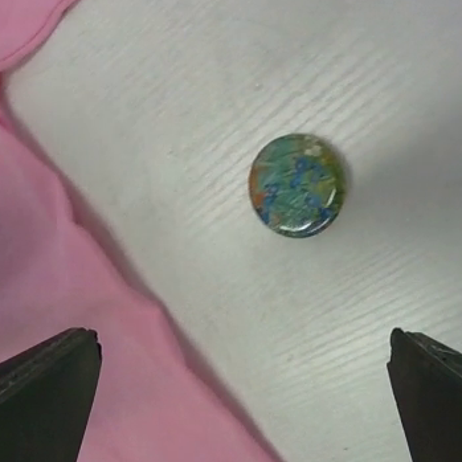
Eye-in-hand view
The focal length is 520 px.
<question>What would you say the width of the small round disc is?</question>
<answer>Around 4.2 centimetres, I'd say.</answer>
<question>Estimate depth: the small round disc.</question>
<answer>I'd say 22.0 centimetres.</answer>
